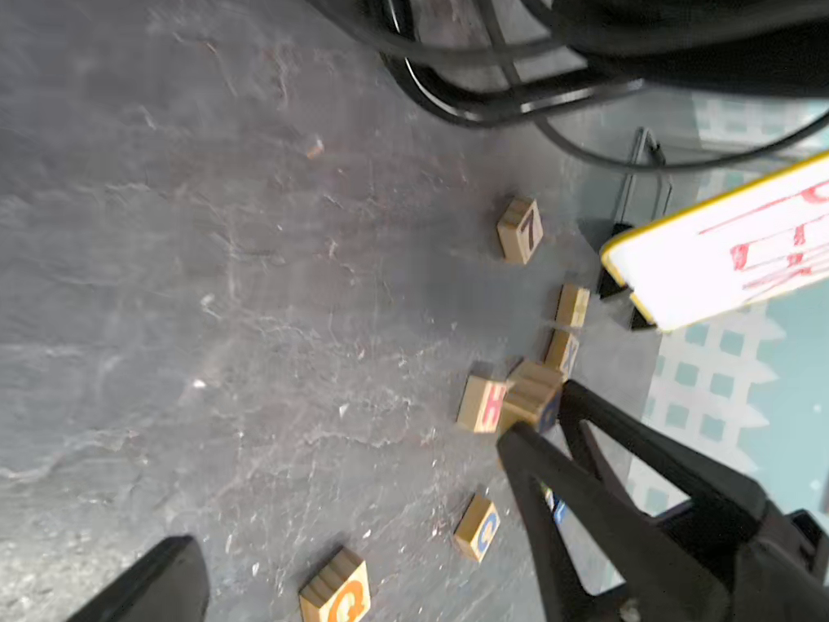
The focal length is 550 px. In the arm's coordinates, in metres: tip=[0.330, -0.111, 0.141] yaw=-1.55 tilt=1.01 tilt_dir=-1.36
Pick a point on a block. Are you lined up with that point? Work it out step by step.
Block: at (335, 600)
Going straight down, the gripper lands at: (100, 373)
Offset right in the picture ≈ 0.067 m
Offset up in the picture ≈ -0.134 m
Picture right, in the arm's axes = (cos(yaw), sin(yaw)) = (cos(-1.55), sin(-1.55)) = (0.021, -1.000)
Picture up, in the arm's axes = (-sin(yaw), cos(yaw)) = (1.000, 0.021)
Move = offset right × picture right + offset up × picture up = 0.067 × (0.021, -1.000) + (-0.134) × (1.000, 0.021) = (-0.133, -0.070) m
Target = tip + move = (0.330, -0.111) + (-0.133, -0.070) = (0.197, -0.181) m
Distance to move = √((-0.133)² + (-0.070)²) = 0.150 m
Lined up (within 0.02 m)? 0.150 ≥ 0.02, so no
